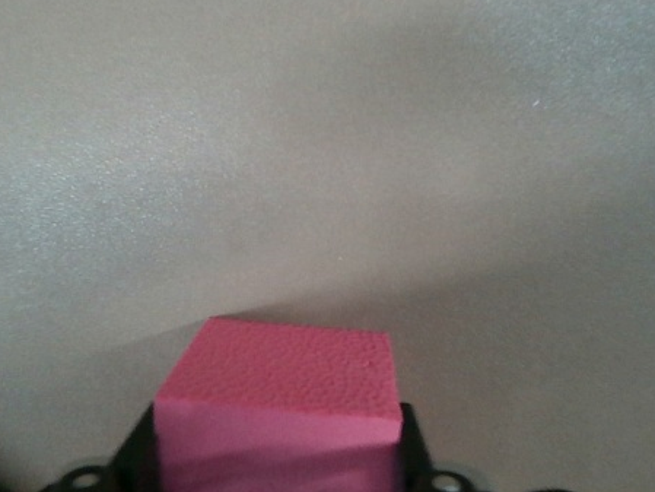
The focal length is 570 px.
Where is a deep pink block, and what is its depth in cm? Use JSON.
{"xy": [277, 416], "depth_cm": 13.5}
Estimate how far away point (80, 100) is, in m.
0.178
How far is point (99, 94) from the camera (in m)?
0.177
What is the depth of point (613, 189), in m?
0.173
